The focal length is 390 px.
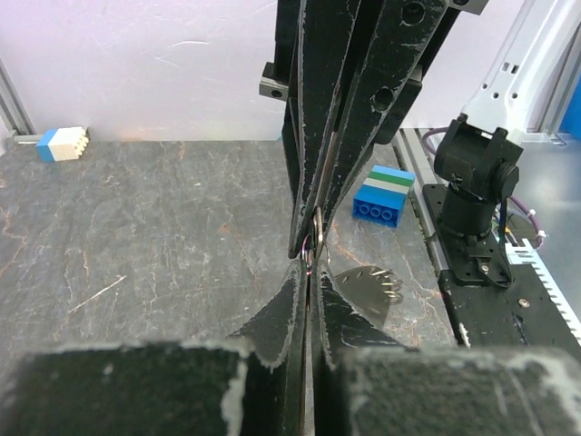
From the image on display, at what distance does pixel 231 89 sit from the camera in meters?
0.728

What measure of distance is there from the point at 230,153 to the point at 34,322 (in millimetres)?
391

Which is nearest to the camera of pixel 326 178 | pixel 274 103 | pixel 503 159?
pixel 326 178

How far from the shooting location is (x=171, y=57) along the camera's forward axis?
700 mm

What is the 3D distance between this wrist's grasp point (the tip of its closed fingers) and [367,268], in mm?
333

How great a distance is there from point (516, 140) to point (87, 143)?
2.322 feet

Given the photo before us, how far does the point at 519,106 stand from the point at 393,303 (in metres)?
0.246

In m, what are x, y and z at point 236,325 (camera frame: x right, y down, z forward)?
(-0.056, 0.112, 0.414)

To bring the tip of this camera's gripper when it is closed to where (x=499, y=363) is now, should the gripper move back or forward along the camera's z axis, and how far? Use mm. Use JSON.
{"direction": "back", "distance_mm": 118}

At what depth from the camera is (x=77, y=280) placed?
0.475m

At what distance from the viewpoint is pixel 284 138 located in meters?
0.215

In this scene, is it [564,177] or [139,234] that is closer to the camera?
[139,234]

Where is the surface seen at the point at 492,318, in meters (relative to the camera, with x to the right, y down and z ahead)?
(0.214, 0.106, 0.401)

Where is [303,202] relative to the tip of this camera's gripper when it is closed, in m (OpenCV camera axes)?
(-0.002, -0.026, 0.023)

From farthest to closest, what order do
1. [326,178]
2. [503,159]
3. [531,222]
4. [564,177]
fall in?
1. [564,177]
2. [531,222]
3. [503,159]
4. [326,178]

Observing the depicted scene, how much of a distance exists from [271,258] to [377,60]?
1.201 ft

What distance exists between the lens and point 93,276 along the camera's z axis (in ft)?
1.572

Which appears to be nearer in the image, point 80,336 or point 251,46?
point 80,336

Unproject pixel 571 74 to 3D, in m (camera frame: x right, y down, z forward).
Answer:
(0.493, -0.251, 0.655)

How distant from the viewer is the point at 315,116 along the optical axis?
160 millimetres

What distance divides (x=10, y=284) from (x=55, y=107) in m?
0.432

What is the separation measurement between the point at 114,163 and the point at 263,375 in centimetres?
71.9

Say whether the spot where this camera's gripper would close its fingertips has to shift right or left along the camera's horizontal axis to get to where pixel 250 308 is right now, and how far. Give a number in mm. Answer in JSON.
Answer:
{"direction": "left", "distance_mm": 51}

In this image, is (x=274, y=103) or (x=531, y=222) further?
(x=274, y=103)

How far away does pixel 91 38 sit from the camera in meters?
0.689

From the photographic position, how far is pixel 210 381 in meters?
0.032

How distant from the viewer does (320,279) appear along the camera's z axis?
12.5cm
